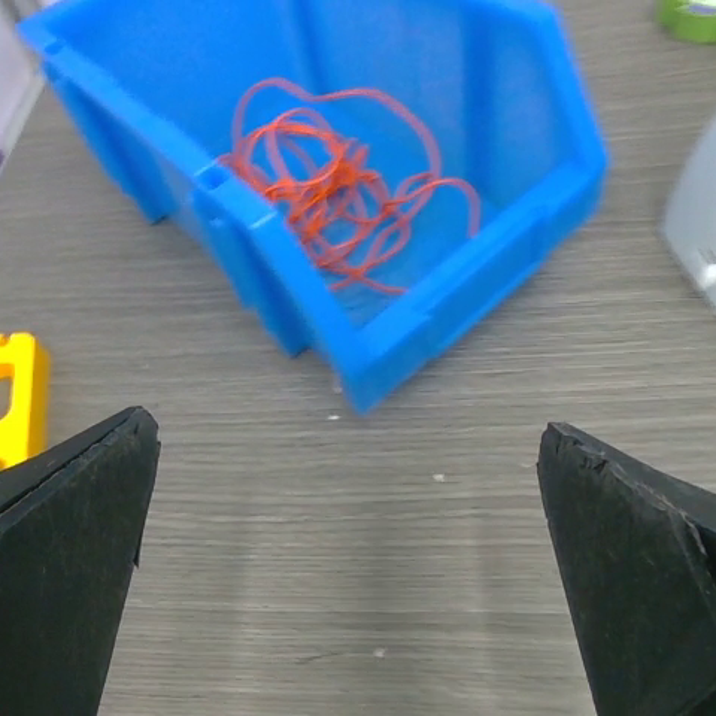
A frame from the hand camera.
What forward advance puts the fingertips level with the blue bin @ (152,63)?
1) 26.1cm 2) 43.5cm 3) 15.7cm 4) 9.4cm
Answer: 1
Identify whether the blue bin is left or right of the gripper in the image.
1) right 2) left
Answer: 2
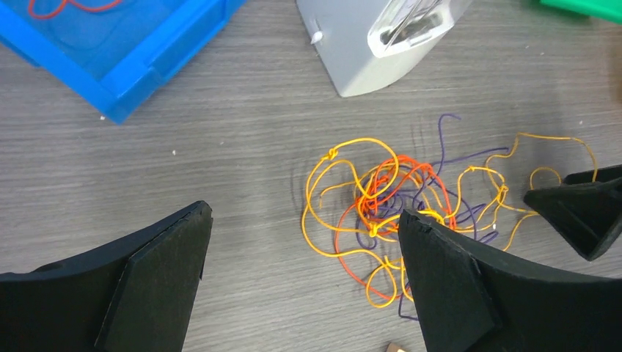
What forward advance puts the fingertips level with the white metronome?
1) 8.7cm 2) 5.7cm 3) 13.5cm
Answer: 3
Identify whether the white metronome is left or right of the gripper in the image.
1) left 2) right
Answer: 2
